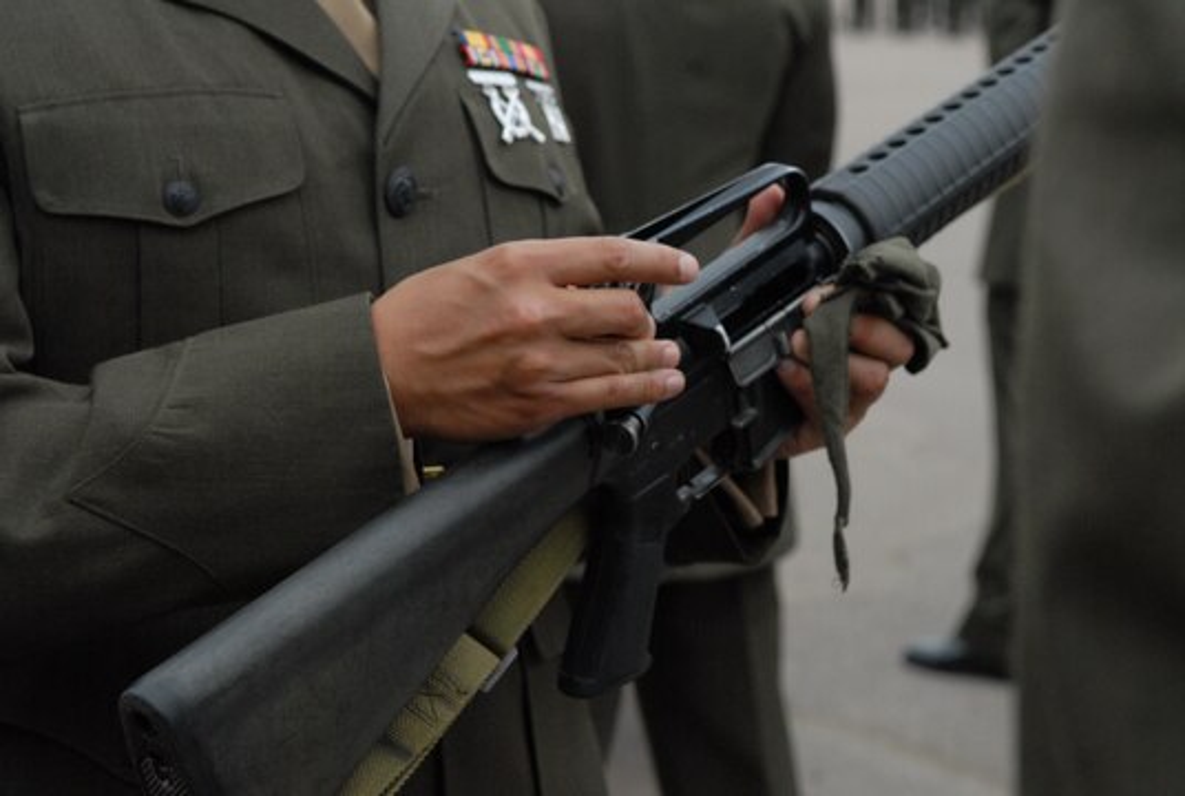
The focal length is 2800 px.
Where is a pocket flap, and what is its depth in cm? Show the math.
Position in the image: (160, 153)
Endpoints: (25, 158), (299, 149)
Apparent size = √((299 − 25)² + (158 − 149)²) = 274 px
True size ≈ 13.5 cm
Depth = focal length × true size / apparent size = 2800 × 13.5 / 274 = 138.0 cm
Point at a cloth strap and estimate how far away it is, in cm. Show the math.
Position in the image: (827, 337)
Endpoints: (841, 584), (894, 239)
Apparent size = √((894 − 841)² + (584 − 239)²) = 349 px
True size ≈ 20.0 cm
Depth = focal length × true size / apparent size = 2800 × 20.0 / 349 = 160.5 cm
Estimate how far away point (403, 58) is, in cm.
148.8
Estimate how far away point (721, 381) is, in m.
1.561
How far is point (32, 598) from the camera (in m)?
1.330
